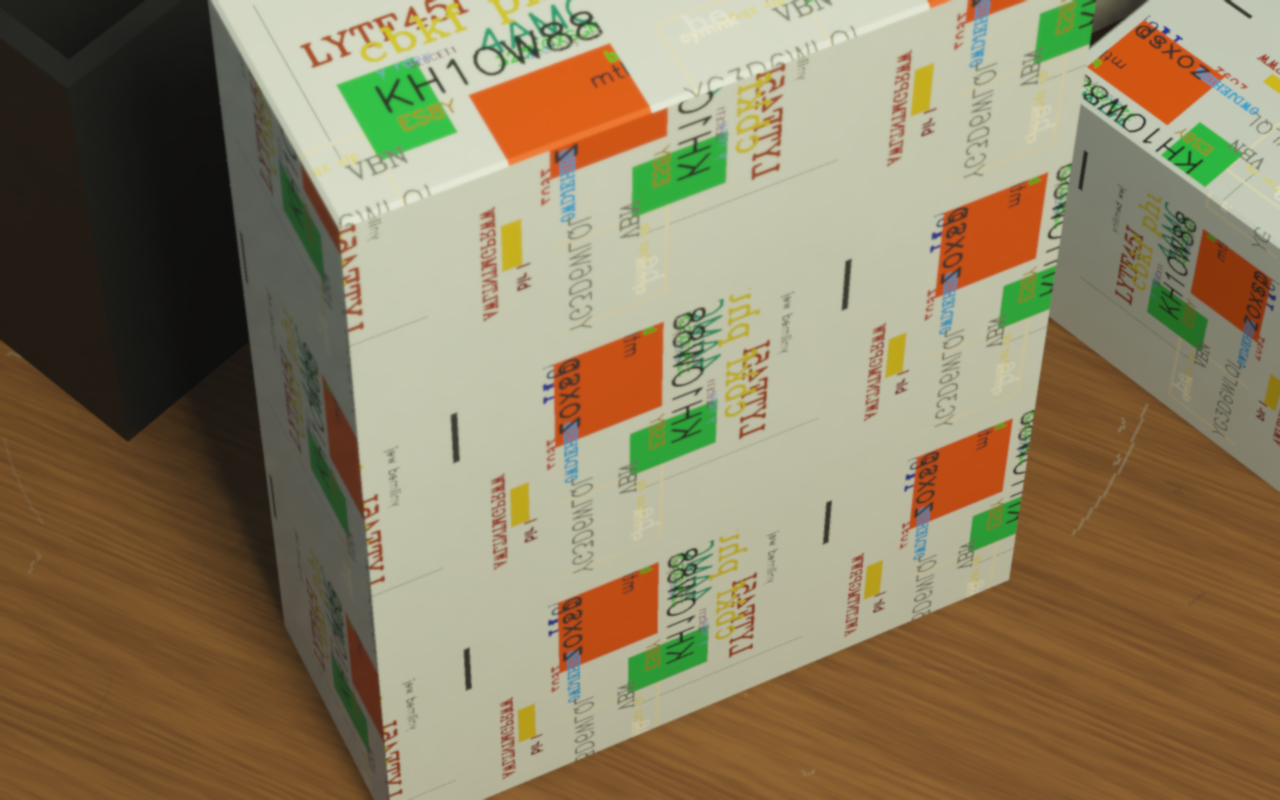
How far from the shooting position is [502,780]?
2.694 feet

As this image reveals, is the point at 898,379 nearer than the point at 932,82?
No

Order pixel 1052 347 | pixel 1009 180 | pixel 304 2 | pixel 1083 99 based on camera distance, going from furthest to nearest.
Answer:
1. pixel 1052 347
2. pixel 1083 99
3. pixel 1009 180
4. pixel 304 2

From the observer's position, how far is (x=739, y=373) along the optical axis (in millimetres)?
743

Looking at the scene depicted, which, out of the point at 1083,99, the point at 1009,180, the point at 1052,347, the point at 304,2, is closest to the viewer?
the point at 304,2

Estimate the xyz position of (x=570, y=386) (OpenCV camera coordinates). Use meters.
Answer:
(-0.012, -0.002, 0.721)

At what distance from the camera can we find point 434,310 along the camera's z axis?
68.3 centimetres

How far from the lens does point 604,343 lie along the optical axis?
28.15 inches

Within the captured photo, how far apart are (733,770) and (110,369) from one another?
0.16 meters

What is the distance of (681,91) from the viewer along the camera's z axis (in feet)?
2.20

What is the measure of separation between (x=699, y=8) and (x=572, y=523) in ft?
0.39

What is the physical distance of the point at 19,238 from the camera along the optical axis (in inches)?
33.25

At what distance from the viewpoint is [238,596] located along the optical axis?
33.57 inches

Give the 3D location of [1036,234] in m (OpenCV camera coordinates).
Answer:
(0.074, -0.031, 0.753)

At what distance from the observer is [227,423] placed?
878mm

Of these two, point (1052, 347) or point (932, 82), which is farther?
point (1052, 347)

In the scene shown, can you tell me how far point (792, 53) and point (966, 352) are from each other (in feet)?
0.39

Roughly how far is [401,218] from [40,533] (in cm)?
22.9

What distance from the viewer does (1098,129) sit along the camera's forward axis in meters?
0.84

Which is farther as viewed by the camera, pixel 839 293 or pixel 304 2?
pixel 839 293

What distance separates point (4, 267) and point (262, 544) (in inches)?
3.19

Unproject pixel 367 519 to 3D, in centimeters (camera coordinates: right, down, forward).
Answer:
(-4.9, 2.1, 72.4)

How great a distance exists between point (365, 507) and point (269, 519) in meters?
0.15
